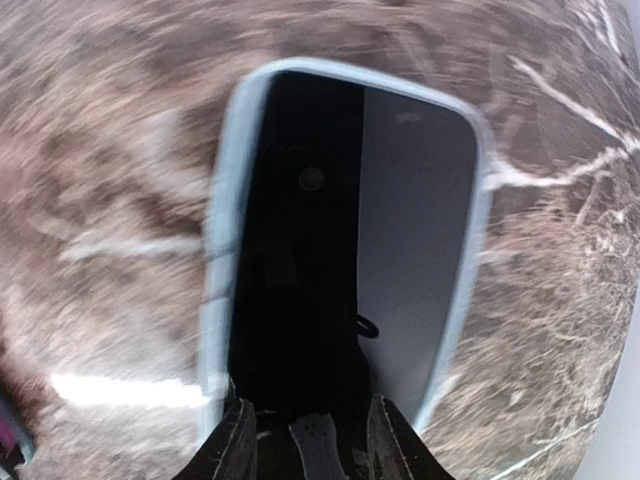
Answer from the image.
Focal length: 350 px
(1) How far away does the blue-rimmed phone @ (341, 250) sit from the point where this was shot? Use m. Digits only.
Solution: 0.106
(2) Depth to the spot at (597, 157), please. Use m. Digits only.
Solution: 0.124
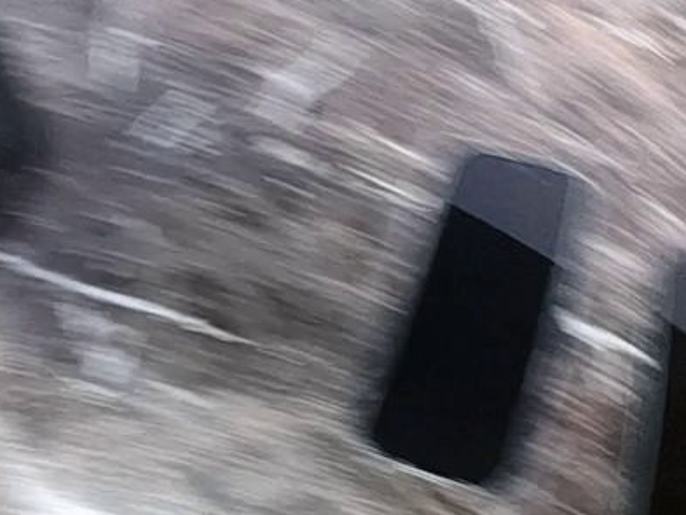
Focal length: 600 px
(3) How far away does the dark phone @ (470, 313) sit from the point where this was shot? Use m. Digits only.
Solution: 0.249
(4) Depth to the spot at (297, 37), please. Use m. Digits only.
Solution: 0.337
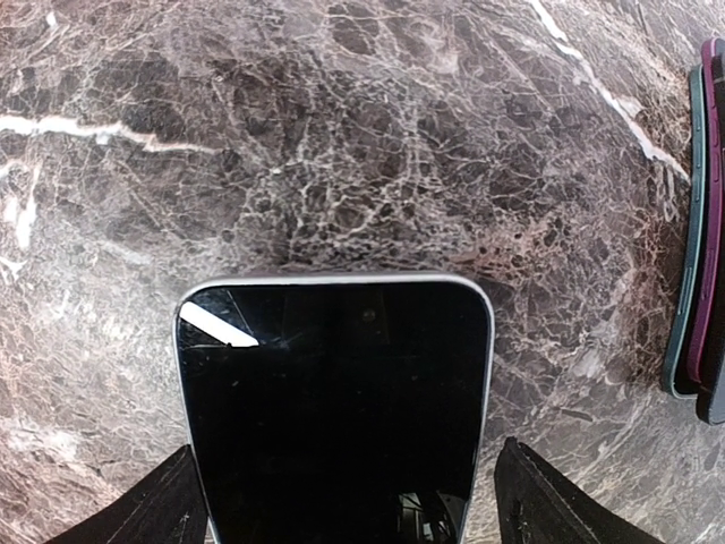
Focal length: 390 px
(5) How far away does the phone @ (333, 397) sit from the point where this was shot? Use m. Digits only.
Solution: 0.085
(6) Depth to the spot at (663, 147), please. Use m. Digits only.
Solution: 0.112
